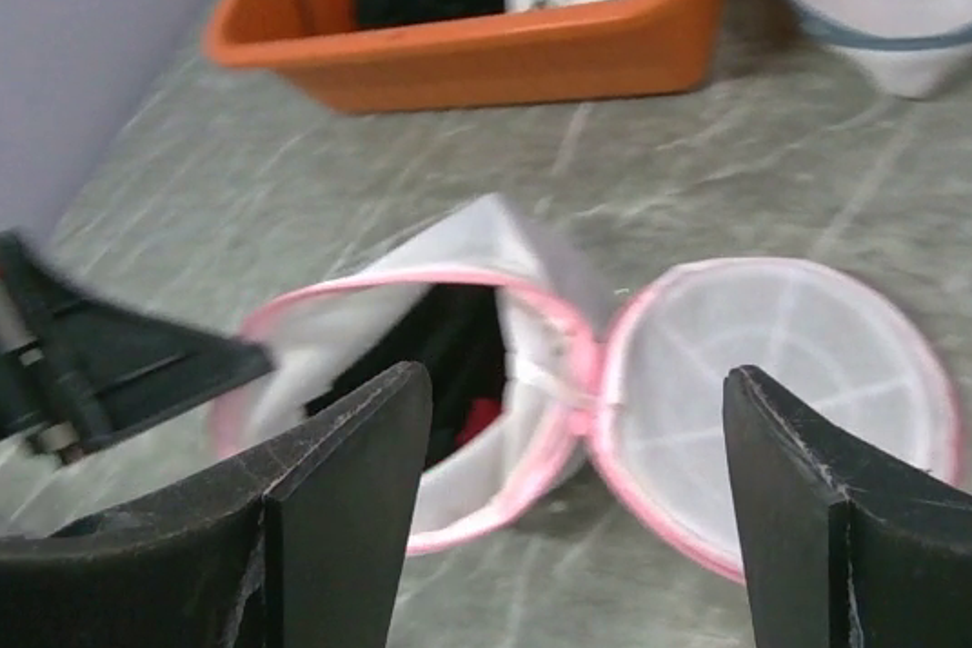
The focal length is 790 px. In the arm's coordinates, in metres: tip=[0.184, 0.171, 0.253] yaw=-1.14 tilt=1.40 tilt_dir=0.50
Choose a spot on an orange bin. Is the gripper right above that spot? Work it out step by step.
Orange bin: pixel (622, 48)
Spot straight below the gripper: (813, 580)
Offset right in the picture ≈ -0.059 m
Offset up in the picture ≈ 0.284 m
Picture right, in the arm's axes = (cos(yaw), sin(yaw)) = (cos(-1.14), sin(-1.14)) = (0.418, -0.909)
Picture up, in the arm's axes = (-sin(yaw), cos(yaw)) = (0.909, 0.418)
Move = offset right × picture right + offset up × picture up = -0.059 × (0.418, -0.909) + 0.284 × (0.909, 0.418) = (0.233, 0.172) m
Target = tip + move = (0.184, 0.171) + (0.233, 0.172) = (0.417, 0.343) m
Length of the move = √(0.233² + 0.172²) = 0.290 m
Lined up (within 0.02 m)? 0.290 ≥ 0.02, so no
